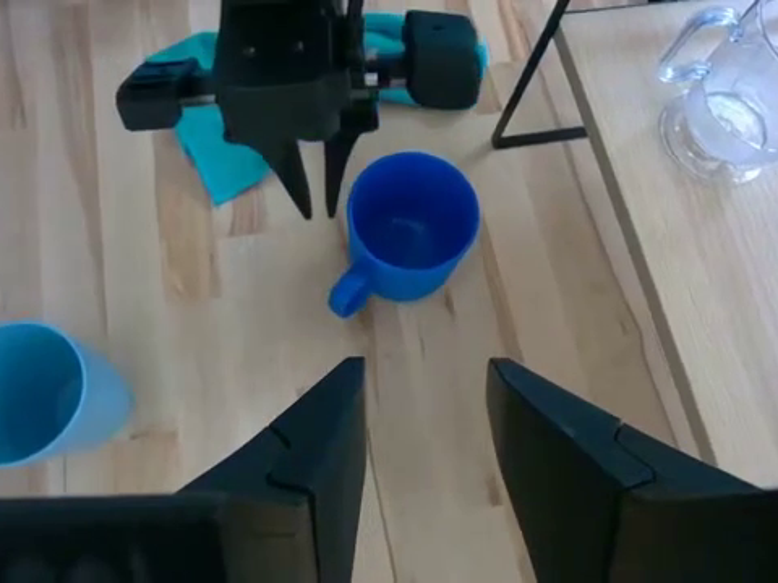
Operator: From the teal cloth at <232, 167>, is the gripper toward the right or left edge of the image?
Robot: right
Operator: Compared with the teal cloth at <232, 167>, is the light blue cup at <29, 397> further right or left in the photo?
Robot: left
Operator: In the frame, which way do you look from the teal cloth at <232, 167> to find the light blue cup at <29, 397>: down or up?
Robot: down
Operator: would the gripper's fingertips end up beyond the teal cloth at <232, 167> after going 220 millimetres forward?
Robot: nope
Operator: Would the gripper's fingertips be short of the light blue cup at <29, 397> after a 83 millimetres push forward?
Robot: yep
